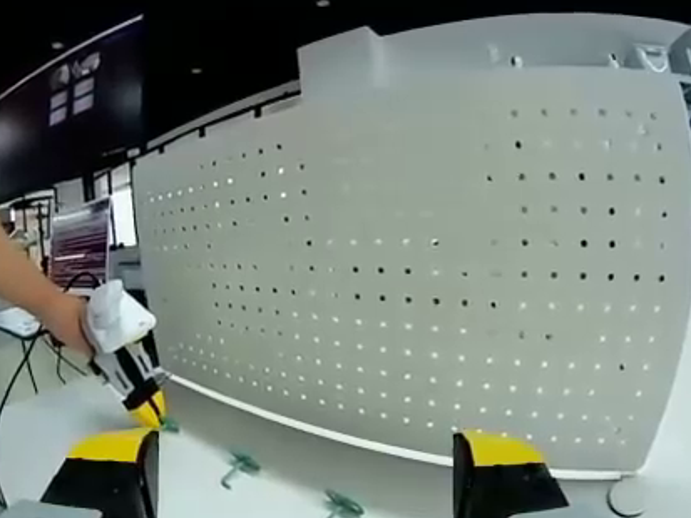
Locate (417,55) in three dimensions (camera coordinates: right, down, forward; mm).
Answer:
(638, -1667, 2546)

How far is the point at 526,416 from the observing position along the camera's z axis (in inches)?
10.88

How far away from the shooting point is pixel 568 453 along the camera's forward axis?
25.7cm

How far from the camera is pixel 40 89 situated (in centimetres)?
58.5

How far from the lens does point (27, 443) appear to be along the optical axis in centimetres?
28.9

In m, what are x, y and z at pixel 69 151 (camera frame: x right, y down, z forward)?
(-0.628, -0.262, 0.610)

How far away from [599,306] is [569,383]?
7.3 centimetres

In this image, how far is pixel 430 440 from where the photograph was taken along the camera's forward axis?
32.6 centimetres

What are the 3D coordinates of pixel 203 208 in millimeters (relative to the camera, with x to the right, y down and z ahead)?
(-181, -67, 426)

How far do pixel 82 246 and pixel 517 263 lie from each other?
92.3cm

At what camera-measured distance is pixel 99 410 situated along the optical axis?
0.414 metres

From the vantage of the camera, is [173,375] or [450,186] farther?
[173,375]

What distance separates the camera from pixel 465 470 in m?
0.086

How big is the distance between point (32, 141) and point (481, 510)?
1.053 m

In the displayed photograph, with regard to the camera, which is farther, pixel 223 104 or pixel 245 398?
pixel 223 104

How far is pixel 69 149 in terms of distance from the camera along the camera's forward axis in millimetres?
609

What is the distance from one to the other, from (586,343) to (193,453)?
42.6cm

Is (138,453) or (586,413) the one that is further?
(586,413)

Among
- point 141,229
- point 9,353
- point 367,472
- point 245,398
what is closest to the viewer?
point 367,472

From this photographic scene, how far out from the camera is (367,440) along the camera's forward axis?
364mm

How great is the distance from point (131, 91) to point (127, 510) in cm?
78.7

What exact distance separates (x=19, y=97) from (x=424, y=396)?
1.161 meters

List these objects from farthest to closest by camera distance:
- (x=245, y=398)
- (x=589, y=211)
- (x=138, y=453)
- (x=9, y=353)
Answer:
1. (x=9, y=353)
2. (x=245, y=398)
3. (x=589, y=211)
4. (x=138, y=453)
